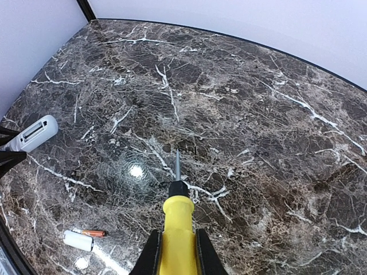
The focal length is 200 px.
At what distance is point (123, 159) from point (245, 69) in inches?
12.15

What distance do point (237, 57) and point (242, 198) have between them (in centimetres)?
30.8

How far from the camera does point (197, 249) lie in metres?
0.07

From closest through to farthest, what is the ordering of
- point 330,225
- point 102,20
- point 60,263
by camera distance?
point 330,225 < point 60,263 < point 102,20

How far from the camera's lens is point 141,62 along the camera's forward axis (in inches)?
17.85

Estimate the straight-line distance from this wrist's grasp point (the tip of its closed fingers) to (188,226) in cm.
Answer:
0.8

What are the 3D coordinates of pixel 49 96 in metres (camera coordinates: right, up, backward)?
(-0.369, 0.120, -0.474)

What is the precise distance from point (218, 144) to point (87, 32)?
63.6cm

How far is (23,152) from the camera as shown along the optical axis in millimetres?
271

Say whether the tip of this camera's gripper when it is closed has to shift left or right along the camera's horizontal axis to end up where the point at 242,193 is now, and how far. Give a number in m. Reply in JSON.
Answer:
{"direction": "right", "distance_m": 0.098}

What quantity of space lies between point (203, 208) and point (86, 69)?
468 millimetres

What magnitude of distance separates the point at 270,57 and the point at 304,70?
8.4 centimetres

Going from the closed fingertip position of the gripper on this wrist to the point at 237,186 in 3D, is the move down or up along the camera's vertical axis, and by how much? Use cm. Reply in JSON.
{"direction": "down", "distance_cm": 2.3}

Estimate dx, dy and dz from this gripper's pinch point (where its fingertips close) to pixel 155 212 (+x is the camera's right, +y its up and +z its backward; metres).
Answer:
(-0.036, -0.065, -0.198)

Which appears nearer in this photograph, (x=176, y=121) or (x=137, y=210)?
(x=137, y=210)

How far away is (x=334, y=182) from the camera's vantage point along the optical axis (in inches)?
10.09

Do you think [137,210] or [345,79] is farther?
[345,79]

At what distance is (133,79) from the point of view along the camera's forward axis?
0.43m

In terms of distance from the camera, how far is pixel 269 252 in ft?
0.77

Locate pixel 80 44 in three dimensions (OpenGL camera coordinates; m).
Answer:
(-0.333, 0.320, -0.568)

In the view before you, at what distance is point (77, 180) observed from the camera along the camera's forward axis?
0.34 meters

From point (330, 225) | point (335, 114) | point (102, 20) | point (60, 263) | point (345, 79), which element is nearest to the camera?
point (330, 225)

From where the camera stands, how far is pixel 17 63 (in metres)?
0.51

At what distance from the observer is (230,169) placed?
0.30 meters

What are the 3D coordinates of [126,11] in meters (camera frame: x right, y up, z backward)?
(-0.182, 0.446, -0.579)

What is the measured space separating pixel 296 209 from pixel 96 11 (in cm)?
90.9
